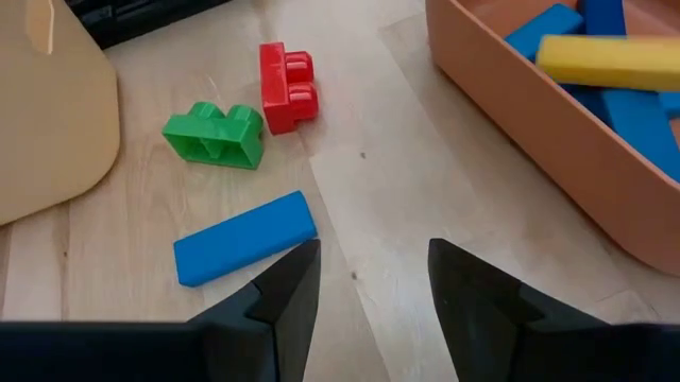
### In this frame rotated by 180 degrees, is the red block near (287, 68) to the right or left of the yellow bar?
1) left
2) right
2

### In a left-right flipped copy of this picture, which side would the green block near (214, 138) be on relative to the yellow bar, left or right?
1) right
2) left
1

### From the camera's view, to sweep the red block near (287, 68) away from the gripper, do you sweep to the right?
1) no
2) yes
1

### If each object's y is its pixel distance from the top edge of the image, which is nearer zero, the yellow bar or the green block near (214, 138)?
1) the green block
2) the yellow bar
2

